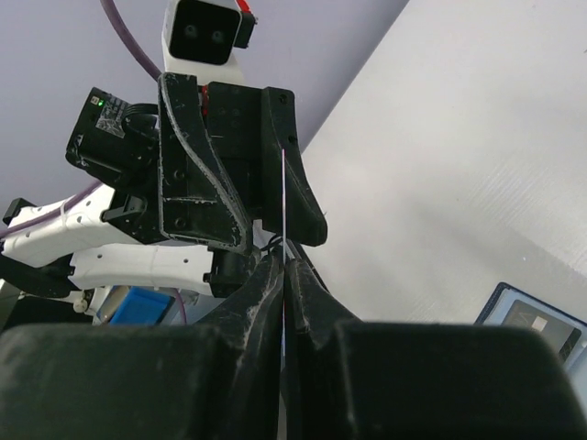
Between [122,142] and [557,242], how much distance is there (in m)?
0.376

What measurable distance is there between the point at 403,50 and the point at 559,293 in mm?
437

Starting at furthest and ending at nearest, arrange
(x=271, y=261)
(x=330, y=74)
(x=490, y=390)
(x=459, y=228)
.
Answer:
1. (x=330, y=74)
2. (x=459, y=228)
3. (x=271, y=261)
4. (x=490, y=390)

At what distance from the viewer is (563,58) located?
37.6 cm

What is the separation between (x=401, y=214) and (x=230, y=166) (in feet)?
0.981

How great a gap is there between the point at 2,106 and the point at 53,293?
34.3 cm

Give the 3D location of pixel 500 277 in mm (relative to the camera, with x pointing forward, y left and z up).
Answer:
(348, -201, -56)

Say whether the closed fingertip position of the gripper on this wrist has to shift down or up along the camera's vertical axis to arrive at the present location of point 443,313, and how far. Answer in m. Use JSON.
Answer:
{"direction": "down", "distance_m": 0.080}

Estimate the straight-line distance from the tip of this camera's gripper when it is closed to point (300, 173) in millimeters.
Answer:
72

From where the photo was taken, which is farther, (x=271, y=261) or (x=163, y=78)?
(x=163, y=78)

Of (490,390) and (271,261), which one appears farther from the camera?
(271,261)

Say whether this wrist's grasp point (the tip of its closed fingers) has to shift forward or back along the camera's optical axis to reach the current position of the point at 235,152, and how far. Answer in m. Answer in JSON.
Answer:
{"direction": "forward", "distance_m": 0.077}

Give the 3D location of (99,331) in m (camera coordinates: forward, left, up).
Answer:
(0.032, 0.018, -0.010)

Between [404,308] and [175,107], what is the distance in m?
0.335

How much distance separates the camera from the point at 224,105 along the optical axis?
0.223m

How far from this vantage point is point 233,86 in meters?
0.226

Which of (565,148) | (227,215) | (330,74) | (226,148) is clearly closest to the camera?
(227,215)

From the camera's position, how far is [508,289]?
33.3 cm

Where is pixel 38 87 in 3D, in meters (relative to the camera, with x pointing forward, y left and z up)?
(0.587, 0.426, 0.220)

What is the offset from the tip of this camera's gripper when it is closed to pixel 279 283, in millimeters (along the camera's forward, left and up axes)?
(-43, 2, 0)

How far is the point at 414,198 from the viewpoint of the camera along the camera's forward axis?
1.502 ft

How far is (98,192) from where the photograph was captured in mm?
359

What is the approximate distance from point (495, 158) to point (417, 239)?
0.406 ft

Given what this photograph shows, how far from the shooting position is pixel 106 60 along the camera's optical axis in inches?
23.55

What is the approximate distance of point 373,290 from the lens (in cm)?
45.7

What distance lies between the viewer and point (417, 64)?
54.3cm

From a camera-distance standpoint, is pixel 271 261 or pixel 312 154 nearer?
pixel 271 261
